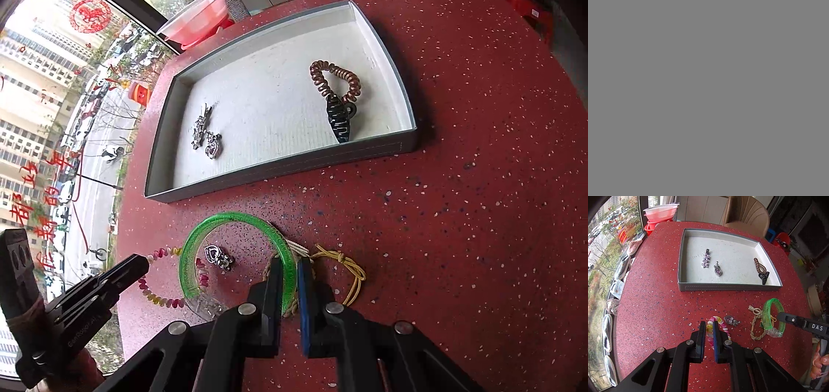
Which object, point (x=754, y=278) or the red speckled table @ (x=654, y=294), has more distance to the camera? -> Point (x=754, y=278).
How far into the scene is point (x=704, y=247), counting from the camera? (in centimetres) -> 26.5cm.
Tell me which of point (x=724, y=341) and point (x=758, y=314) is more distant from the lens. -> Point (x=758, y=314).
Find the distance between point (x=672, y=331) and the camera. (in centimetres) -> 16.0cm.
